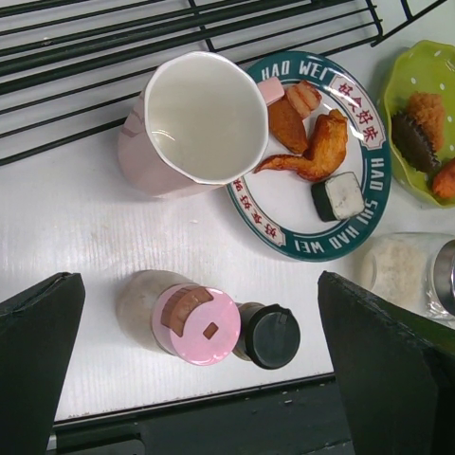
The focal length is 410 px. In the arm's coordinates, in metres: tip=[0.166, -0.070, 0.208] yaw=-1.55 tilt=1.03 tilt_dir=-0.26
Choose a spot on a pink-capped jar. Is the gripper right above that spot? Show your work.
Pink-capped jar: pixel (178, 315)
Spot straight below the gripper: (101, 274)
Offset right in the picture ≈ 0.027 m
Offset up in the picture ≈ -0.022 m
Picture right, in the arm's axes = (cos(yaw), sin(yaw)) = (cos(-1.55), sin(-1.55)) = (0.021, -1.000)
Picture up, in the arm's axes = (-sin(yaw), cos(yaw)) = (1.000, 0.021)
Move = offset right * picture right + offset up * picture up = 0.027 * (0.021, -1.000) + (-0.022) * (1.000, 0.021) = (-0.021, -0.027) m
Target = tip + move = (0.166, -0.070) + (-0.021, -0.027) = (0.145, -0.097) m
Length of the move = sqrt((-0.021)^2 + (-0.027)^2) = 0.034 m
Lined up (within 0.02 m)? 0.034 >= 0.02, so no
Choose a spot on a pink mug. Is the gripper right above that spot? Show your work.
Pink mug: pixel (192, 136)
Spot straight below the gripper: (101, 274)
Offset right in the picture ≈ 0.060 m
Offset up in the picture ≈ 0.108 m
Picture right, in the arm's axes = (cos(yaw), sin(yaw)) = (cos(-1.55), sin(-1.55)) = (0.021, -1.000)
Picture up, in the arm's axes = (-sin(yaw), cos(yaw)) = (1.000, 0.021)
Move = offset right * picture right + offset up * picture up = 0.060 * (0.021, -1.000) + 0.108 * (1.000, 0.021) = (0.109, -0.058) m
Target = tip + move = (0.166, -0.070) + (0.109, -0.058) = (0.275, -0.128) m
Length of the move = sqrt(0.109^2 + (-0.058)^2) = 0.123 m
Lined up (within 0.02 m)? 0.123 >= 0.02, so no
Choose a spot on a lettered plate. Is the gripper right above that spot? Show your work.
Lettered plate: pixel (271, 193)
Spot straight below the gripper: (101, 274)
Offset right in the picture ≈ 0.154 m
Offset up in the picture ≈ 0.076 m
Picture right, in the arm's axes = (cos(yaw), sin(yaw)) = (cos(-1.55), sin(-1.55)) = (0.021, -1.000)
Picture up, in the arm's axes = (-sin(yaw), cos(yaw)) = (1.000, 0.021)
Move = offset right * picture right + offset up * picture up = 0.154 * (0.021, -1.000) + 0.076 * (1.000, 0.021) = (0.079, -0.152) m
Target = tip + move = (0.166, -0.070) + (0.079, -0.152) = (0.245, -0.222) m
Length of the move = sqrt(0.079^2 + (-0.152)^2) = 0.171 m
Lined up (within 0.02 m)? 0.171 >= 0.02, so no
